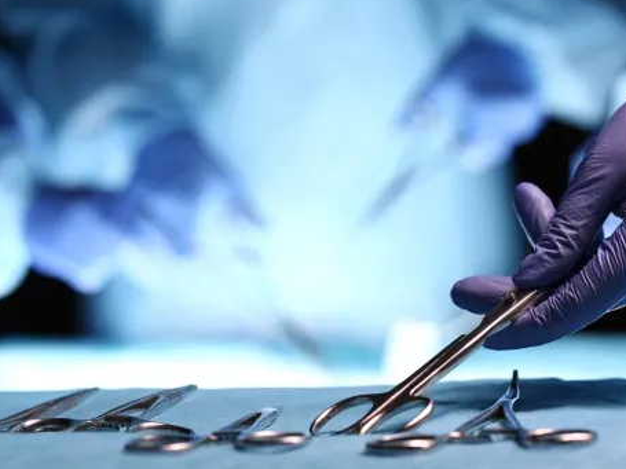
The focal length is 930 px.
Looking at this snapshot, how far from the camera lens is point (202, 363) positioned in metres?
1.55

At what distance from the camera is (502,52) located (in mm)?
1706

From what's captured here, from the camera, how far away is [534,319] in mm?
639

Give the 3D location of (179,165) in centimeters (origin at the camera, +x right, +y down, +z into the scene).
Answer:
(-25, -13, 173)

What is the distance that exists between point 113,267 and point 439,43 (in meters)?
0.74

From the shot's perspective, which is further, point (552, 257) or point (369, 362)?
point (369, 362)

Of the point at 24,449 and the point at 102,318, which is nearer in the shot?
the point at 24,449

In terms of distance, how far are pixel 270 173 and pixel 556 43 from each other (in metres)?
0.58

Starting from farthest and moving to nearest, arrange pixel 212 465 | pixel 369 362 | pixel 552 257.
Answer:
pixel 369 362, pixel 552 257, pixel 212 465

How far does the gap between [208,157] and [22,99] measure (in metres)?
0.38

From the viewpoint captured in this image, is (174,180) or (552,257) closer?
(552,257)

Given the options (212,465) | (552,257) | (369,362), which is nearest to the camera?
(212,465)

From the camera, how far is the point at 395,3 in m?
1.73

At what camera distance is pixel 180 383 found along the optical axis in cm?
130

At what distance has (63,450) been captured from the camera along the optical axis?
516 millimetres

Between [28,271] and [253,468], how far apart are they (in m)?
1.37

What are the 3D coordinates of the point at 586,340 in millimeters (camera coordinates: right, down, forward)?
(505, 196, 1707)

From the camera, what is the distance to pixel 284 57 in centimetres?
175

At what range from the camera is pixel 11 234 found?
1.67m

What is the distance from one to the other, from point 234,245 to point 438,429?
1.24 meters

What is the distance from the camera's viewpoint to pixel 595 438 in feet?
1.56

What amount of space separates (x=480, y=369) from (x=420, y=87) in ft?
1.85

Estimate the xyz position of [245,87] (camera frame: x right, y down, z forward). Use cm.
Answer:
(-13, -28, 177)
